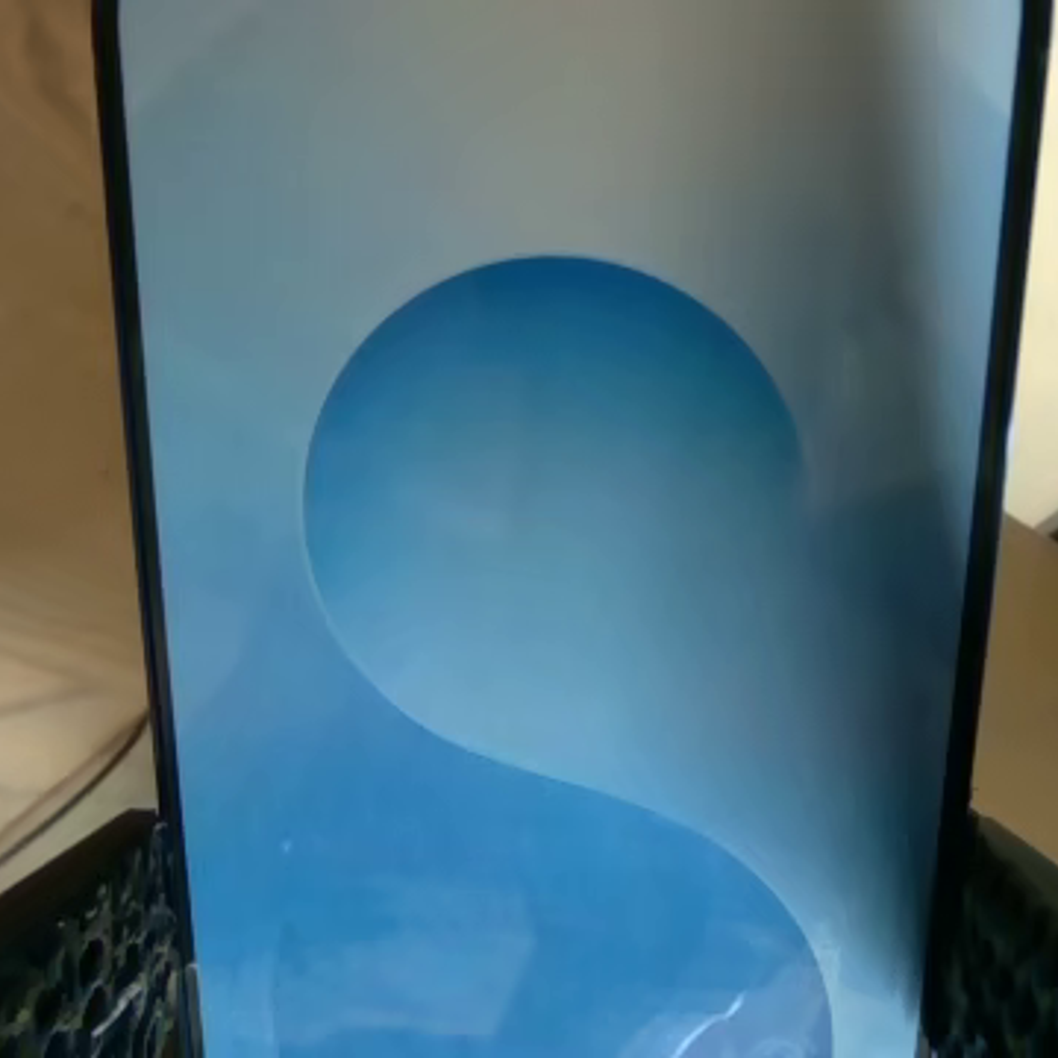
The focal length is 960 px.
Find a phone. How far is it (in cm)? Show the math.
Position in the image: (571, 260)
Edge pixels: (139, 529), (997, 529)
Size in pixels = 997 - 139 = 858 px
Physical size ≈ 7.7 cm
Depth = focal length × physical size / size in pixels = 960 × 7.7 / 858 = 8.6 cm
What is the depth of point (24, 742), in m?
0.43
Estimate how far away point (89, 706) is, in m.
0.45
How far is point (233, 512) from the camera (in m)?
0.08
